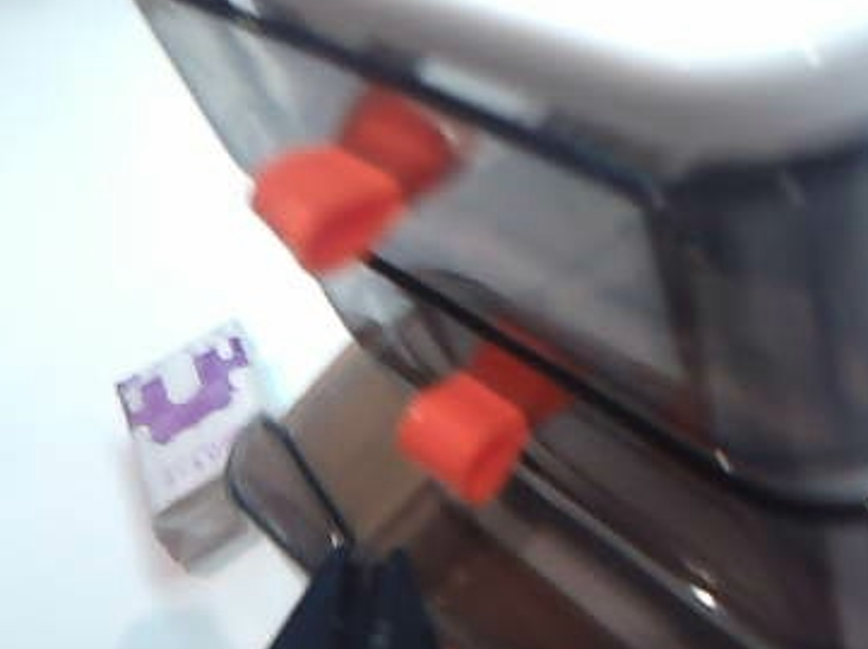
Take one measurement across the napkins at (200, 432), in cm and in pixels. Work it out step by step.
Physical size ≈ 7.4 cm
Edges: (179, 348), (229, 541)
Size in the image = √((229 − 179)² + (541 − 348)²) = 199 px
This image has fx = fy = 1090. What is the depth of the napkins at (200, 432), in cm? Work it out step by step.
Distance = focal length × physical size / size in the image = 1090 × 7.4 / 199 = 40.5 cm
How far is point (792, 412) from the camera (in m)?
0.110
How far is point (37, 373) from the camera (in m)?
0.478
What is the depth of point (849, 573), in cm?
12.6
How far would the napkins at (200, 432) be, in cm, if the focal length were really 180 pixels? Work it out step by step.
Distance = focal length × physical size / size in the image = 180 × 7.4 / 199 = 6.7 cm
